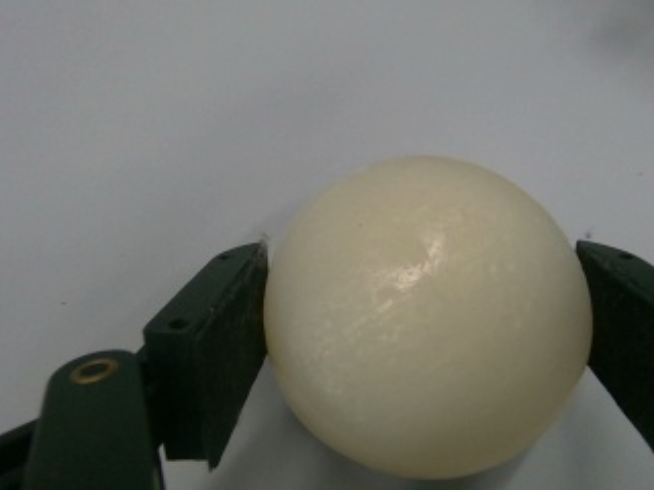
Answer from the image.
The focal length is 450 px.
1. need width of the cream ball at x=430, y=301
About 5.8 cm across.
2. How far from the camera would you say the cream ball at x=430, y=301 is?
The cream ball at x=430, y=301 sits about 7.3 cm away.
